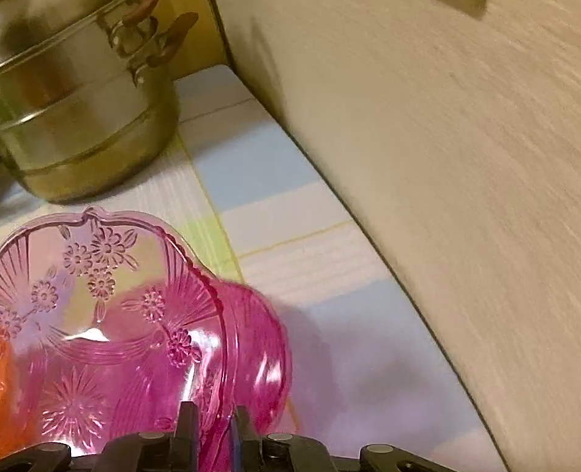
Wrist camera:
Prompt: dist point (71, 308) to point (131, 66) in millimeters? Leave out the unit.
Response: 370

Prompt: dist point (428, 250) to point (466, 419) in millimeters? Leave out the unit.
Response: 122

Prompt: dist point (388, 86) to point (547, 210) in millimeters? Leave out the unit.
Response: 143

Prompt: Compute the depth of point (388, 86) in camera coordinates. [millimeters] Leave out the unit.
Response: 287

Prompt: What distance is point (107, 37) from the camera at in millimeters? Leave out the unit.
Response: 434

Prompt: What's the z-distance of point (466, 419) from the camera in millimeters? Leave out the unit.
Response: 292

